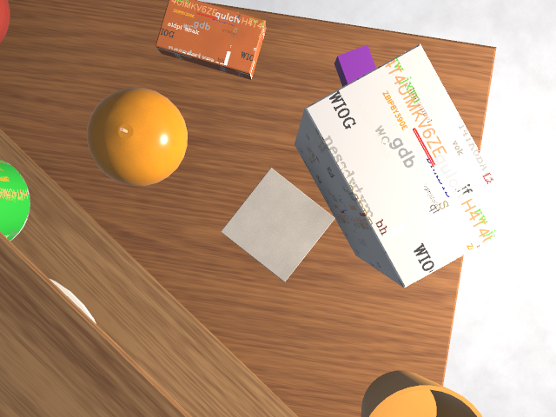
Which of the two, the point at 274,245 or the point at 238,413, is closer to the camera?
the point at 274,245

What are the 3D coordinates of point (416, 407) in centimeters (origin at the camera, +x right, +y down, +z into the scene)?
(11.2, 16.0, 44.0)

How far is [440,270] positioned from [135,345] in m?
0.252

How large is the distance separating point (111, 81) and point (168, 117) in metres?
0.088

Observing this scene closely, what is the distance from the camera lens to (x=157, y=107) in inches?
15.15

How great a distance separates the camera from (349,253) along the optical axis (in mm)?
443

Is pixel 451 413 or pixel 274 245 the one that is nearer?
pixel 274 245

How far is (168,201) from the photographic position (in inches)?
17.42

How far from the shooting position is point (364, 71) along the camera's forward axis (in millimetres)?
417

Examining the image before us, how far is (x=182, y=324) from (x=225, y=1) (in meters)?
0.924

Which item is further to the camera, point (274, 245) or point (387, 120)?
point (274, 245)

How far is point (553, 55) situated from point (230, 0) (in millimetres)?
711

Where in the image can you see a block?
(354,64)

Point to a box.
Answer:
(211, 36)

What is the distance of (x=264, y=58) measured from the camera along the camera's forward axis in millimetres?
441

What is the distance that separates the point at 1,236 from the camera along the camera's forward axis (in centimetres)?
28.5

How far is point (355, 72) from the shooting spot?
16.42 inches

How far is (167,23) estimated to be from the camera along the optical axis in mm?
418

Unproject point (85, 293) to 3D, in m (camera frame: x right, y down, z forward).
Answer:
(-0.154, 0.068, 0.437)
